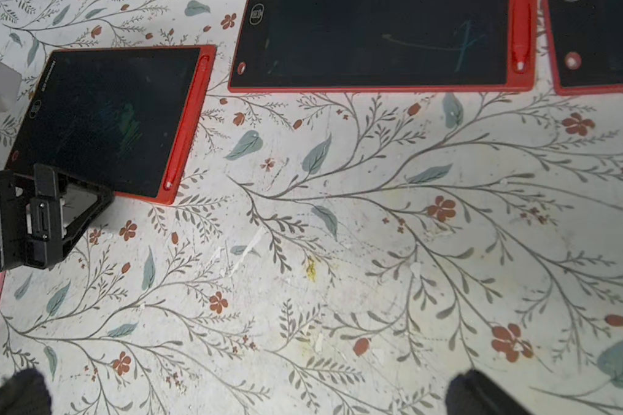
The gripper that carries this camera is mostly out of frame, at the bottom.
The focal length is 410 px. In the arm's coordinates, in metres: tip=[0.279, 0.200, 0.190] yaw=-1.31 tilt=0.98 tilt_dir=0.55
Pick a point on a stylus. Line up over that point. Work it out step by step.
Stylus: pixel (520, 7)
Going straight down, the gripper lands at: (373, 383)
Error right in the picture ≈ 0.123 m
Error up in the picture ≈ 0.212 m
Picture right, in the arm's axes = (cos(yaw), sin(yaw)) = (cos(-1.31), sin(-1.31)) = (0.258, -0.966)
Picture up, in the arm's axes = (-sin(yaw), cos(yaw)) = (0.966, 0.258)
Move = error right × picture right + error up × picture up = 0.123 × (0.258, -0.966) + 0.212 × (0.966, 0.258) = (0.237, -0.064) m
Goal = tip + move = (0.279, 0.200) + (0.237, -0.064) = (0.516, 0.136) m
Distance to move = √(0.237² + (-0.064)²) = 0.245 m
Lined up already (within 0.02 m)? 0.245 ≥ 0.02, so no
